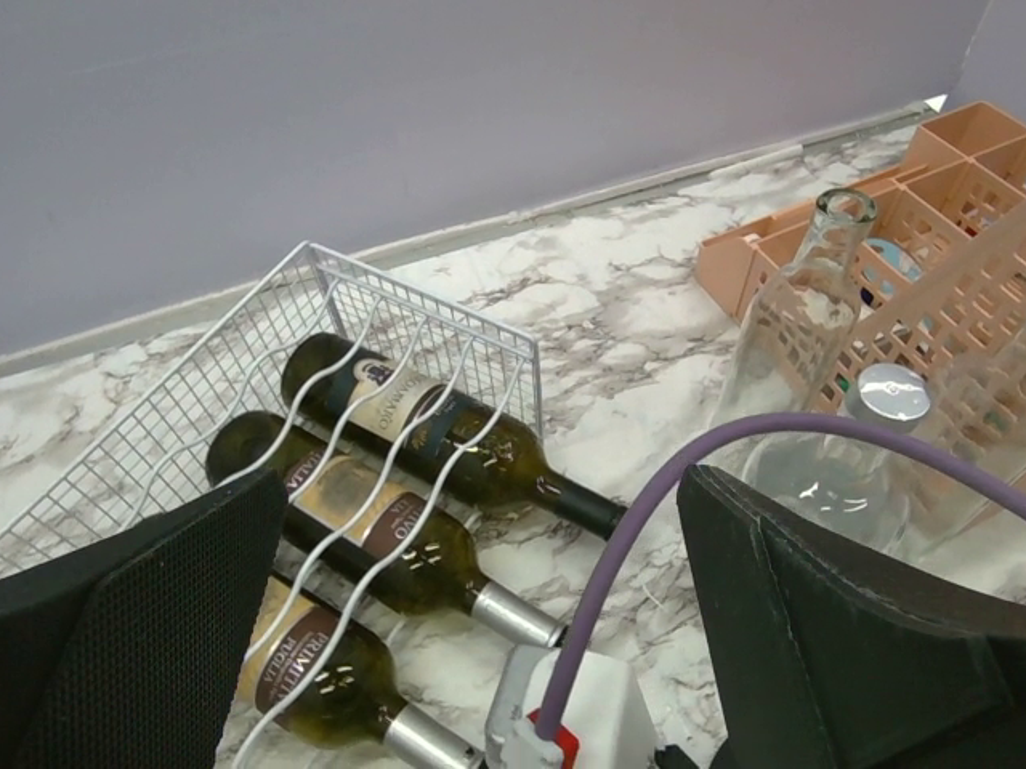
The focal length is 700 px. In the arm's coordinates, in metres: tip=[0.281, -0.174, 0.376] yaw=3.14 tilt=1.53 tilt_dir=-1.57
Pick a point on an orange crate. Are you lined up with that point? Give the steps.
Orange crate: at (1015, 241)
Going straight down, the gripper lands: below the picture
Error right in the picture ~ 0.272 m
Error up in the picture ~ 0.208 m
Picture right, in the arm's axes = (cos(yaw), sin(yaw)) = (cos(3.14), sin(3.14)) = (-1.000, 0.002)
Picture up, in the arm's axes = (-sin(yaw), cos(yaw)) = (-0.002, -1.000)
Move = error right * picture right + error up * picture up = 0.272 * (-1.000, 0.002) + 0.208 * (-0.002, -1.000) = (-0.272, -0.207) m
Target = tip + move = (0.281, -0.174) + (-0.272, -0.207) = (0.009, -0.381) m
Distance to move = sqrt((-0.272)**2 + (-0.207)**2) = 0.342 m
Lined up (within 0.02 m)? 0.342 >= 0.02, so no
